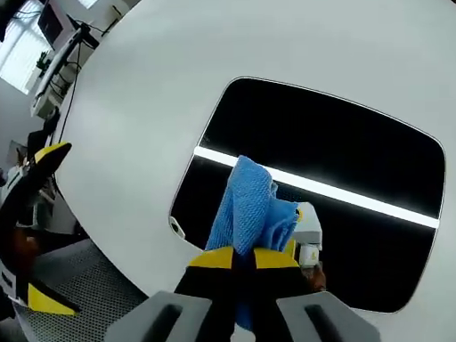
- Hey, which is nearer the camera, the blue cleaning cloth or the thin white strip at (300, 183)?
= blue cleaning cloth
- In the real world, how wide is the blue cleaning cloth? Answer in m.
= 0.048
